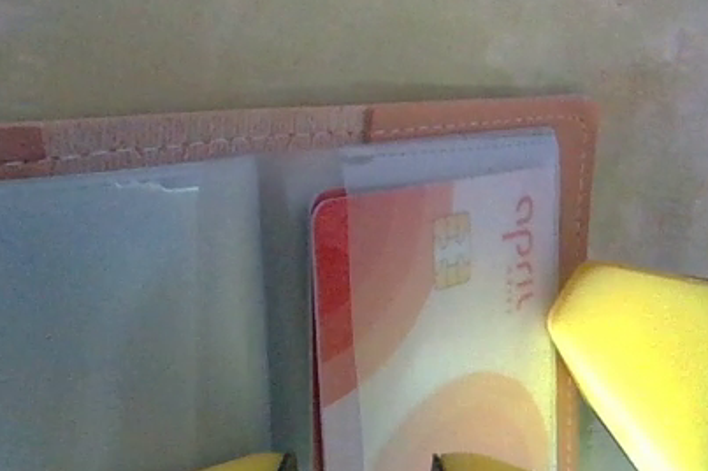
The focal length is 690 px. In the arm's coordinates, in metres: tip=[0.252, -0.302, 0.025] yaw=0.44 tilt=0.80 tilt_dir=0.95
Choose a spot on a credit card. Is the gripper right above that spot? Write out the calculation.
Credit card: pixel (426, 336)
Going straight down, the gripper lands at: (328, 425)
Offset right in the picture: about 0.021 m
Offset up in the picture: about 0.009 m
Picture right, in the arm's axes = (cos(yaw), sin(yaw)) = (cos(0.44), sin(0.44)) = (0.905, 0.426)
Picture up, in the arm's axes = (-sin(yaw), cos(yaw)) = (-0.426, 0.905)
Move = offset right * picture right + offset up * picture up = 0.021 * (0.905, 0.426) + 0.009 * (-0.426, 0.905) = (0.015, 0.017) m
New position = tip + move = (0.252, -0.302) + (0.015, 0.017) = (0.267, -0.285) m
Length of the move = sqrt(0.015^2 + 0.017^2) = 0.023 m
Lined up (within 0.02 m)? 0.023 >= 0.02, so no
